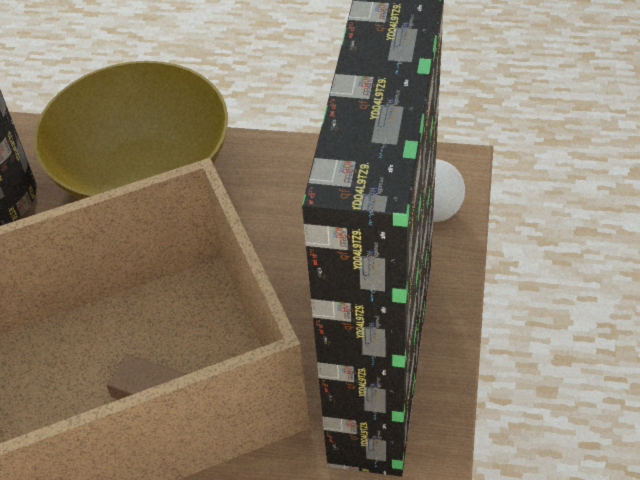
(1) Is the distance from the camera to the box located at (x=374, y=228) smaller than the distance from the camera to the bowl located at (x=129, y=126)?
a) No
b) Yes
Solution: b)
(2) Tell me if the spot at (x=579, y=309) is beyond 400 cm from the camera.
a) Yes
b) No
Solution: b)
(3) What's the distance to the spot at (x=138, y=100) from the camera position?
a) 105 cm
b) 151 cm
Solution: a)
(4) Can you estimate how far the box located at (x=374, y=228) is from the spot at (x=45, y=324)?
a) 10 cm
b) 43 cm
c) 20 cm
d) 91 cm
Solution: b)
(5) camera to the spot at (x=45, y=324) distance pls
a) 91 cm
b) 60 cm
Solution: a)
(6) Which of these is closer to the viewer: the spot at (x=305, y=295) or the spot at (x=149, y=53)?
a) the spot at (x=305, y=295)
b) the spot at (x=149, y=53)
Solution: a)
